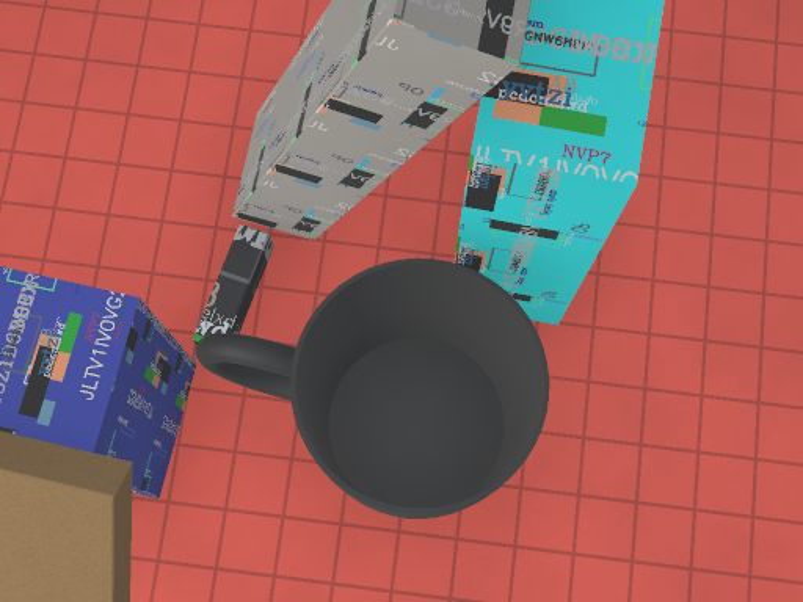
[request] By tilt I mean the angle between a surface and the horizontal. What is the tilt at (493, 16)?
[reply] 20 deg
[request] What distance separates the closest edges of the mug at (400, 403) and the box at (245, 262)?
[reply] 1.4 centimetres
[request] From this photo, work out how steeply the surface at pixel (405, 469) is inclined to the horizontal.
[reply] 0 deg
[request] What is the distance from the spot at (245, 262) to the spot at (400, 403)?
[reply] 8.2 centimetres
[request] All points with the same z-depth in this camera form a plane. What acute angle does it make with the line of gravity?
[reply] 75 deg
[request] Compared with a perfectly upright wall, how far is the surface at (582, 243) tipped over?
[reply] 0 deg
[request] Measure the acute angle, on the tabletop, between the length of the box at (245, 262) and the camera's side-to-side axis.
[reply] 71 deg
